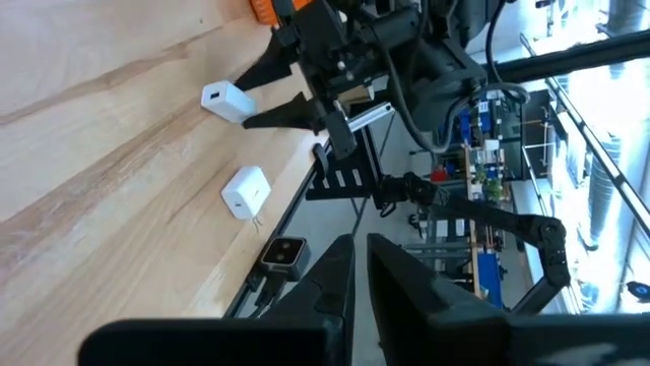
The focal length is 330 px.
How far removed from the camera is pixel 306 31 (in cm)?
28.3

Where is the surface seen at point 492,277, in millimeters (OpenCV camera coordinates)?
(1809, 996, 3598)

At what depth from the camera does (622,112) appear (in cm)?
328.9

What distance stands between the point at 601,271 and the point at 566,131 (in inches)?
65.59

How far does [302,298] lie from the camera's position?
0.212ft

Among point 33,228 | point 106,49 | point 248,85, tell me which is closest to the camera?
point 33,228

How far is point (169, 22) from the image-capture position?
11.62 inches

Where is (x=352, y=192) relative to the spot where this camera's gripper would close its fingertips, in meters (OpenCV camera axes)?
(0.054, -0.004, 0.727)

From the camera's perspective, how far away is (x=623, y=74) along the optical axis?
10.705 feet

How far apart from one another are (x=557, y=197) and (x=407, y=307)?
467.1 centimetres

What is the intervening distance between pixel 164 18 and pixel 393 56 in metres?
0.212

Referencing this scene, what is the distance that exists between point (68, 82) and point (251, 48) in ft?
0.765

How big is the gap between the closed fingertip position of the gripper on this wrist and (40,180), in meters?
0.203

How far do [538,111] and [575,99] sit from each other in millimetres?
374

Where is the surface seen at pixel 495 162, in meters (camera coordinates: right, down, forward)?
(2.056, -0.299, 4.021)

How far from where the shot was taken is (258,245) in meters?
0.387

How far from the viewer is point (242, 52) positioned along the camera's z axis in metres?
0.393

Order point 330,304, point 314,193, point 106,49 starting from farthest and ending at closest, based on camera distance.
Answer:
point 314,193 > point 106,49 > point 330,304

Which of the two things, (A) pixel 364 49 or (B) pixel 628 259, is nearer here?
(A) pixel 364 49

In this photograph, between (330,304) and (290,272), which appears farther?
(290,272)

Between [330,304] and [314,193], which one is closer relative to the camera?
[330,304]

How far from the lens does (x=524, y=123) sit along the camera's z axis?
13.068 feet

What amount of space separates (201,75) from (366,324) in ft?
10.790

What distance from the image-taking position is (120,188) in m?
0.240

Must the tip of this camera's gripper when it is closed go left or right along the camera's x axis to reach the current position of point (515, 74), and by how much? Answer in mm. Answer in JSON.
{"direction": "right", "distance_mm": 322}

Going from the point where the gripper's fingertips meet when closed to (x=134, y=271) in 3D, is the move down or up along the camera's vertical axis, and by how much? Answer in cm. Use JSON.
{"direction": "down", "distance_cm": 4.5}

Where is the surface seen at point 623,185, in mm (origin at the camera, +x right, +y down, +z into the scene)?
(2964, -10, 3263)
